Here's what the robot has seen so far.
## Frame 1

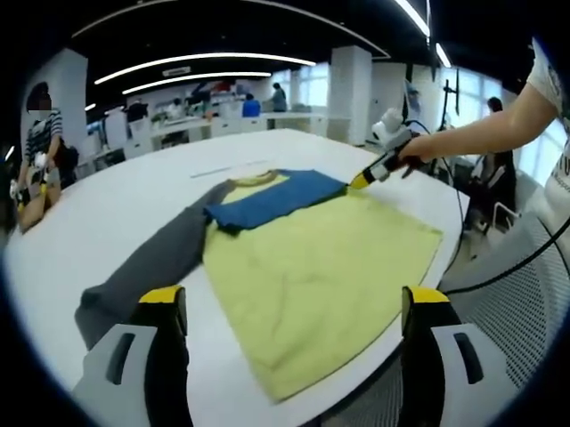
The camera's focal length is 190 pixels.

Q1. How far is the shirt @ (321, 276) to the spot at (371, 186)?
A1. 0.327m.

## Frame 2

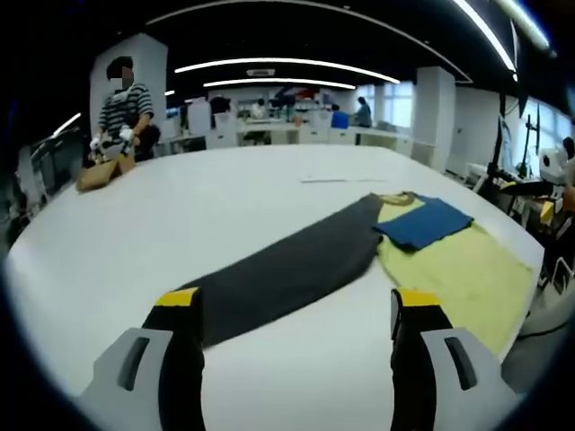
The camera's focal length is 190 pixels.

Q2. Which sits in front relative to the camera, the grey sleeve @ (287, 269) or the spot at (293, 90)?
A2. The grey sleeve @ (287, 269).

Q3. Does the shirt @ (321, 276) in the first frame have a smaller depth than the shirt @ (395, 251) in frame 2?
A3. Yes.

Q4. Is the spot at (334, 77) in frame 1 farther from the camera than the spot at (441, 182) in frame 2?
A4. Yes.

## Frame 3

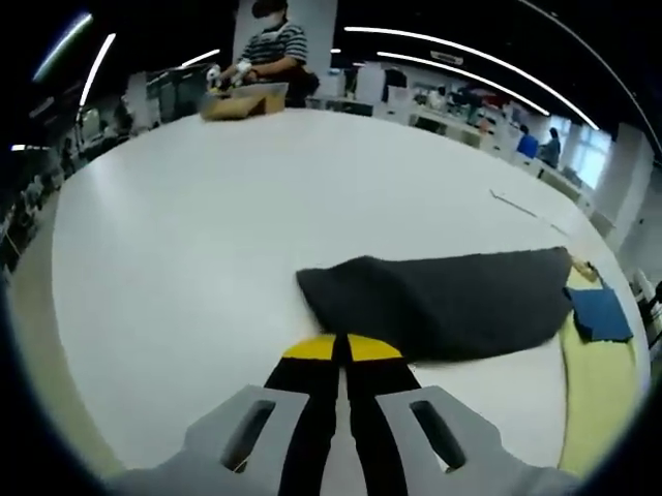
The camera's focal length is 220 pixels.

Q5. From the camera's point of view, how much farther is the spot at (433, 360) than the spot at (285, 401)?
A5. 0.078m.

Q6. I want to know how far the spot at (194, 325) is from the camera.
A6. 0.131m.

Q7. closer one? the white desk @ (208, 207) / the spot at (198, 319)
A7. The spot at (198, 319).

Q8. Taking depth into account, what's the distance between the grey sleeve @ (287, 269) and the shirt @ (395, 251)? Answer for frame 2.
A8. 0.170m.

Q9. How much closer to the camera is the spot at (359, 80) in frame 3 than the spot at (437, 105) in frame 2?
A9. 0.791m.

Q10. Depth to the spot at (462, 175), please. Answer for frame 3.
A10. 0.457m.

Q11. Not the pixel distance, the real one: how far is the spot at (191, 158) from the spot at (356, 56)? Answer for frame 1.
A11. 4.363m.

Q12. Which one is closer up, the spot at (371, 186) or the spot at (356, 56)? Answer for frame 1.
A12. The spot at (371, 186).

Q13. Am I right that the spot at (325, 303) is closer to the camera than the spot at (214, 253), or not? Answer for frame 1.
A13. Yes.

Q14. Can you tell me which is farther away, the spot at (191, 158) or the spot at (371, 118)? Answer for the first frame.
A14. The spot at (371, 118).

